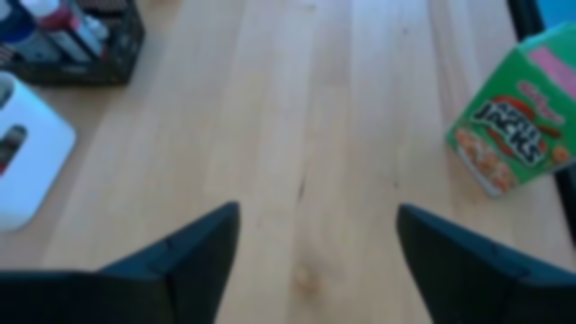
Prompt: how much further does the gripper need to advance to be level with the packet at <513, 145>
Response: 11.1cm

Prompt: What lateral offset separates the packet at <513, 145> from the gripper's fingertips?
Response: 15.5cm to the right

